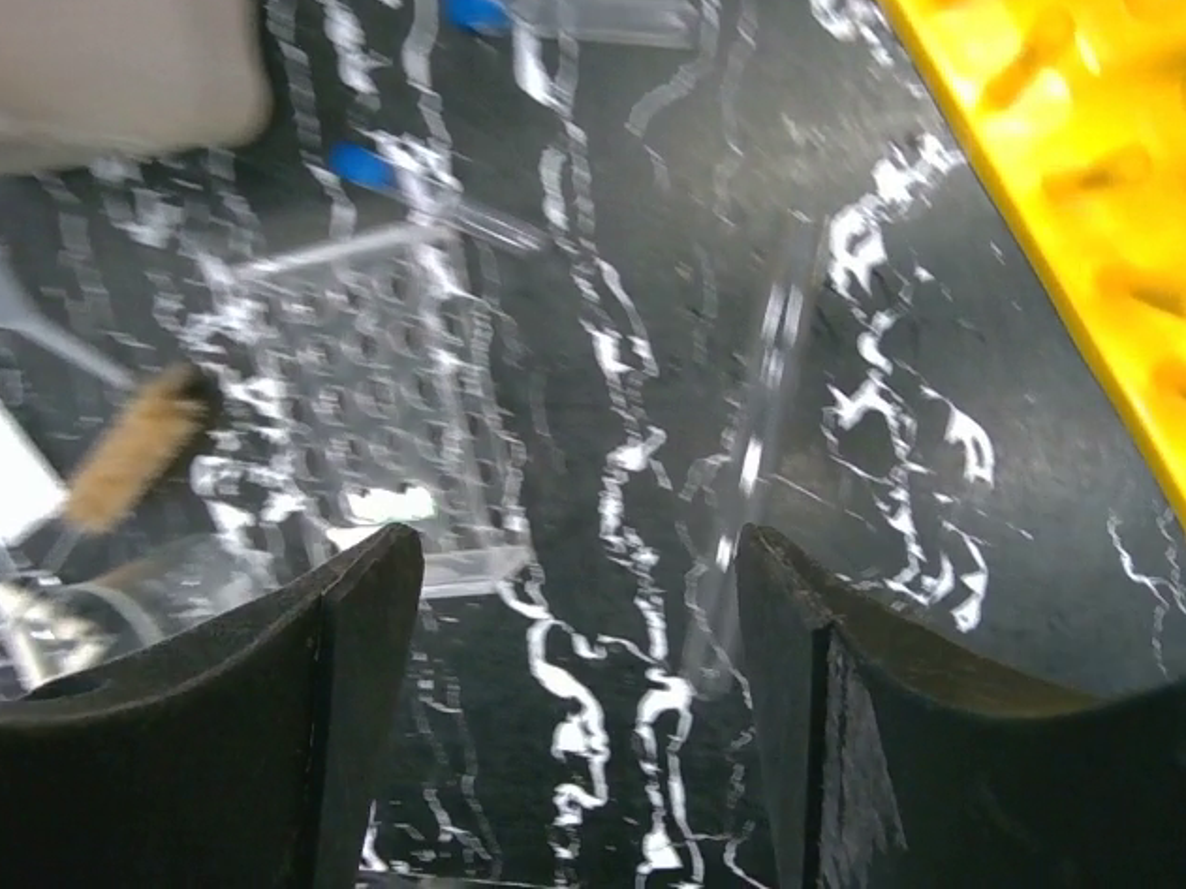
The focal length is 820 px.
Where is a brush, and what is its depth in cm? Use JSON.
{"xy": [168, 410], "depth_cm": 34.0}
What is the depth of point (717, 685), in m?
0.318
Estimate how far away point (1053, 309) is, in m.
0.252
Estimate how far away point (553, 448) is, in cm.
31.2
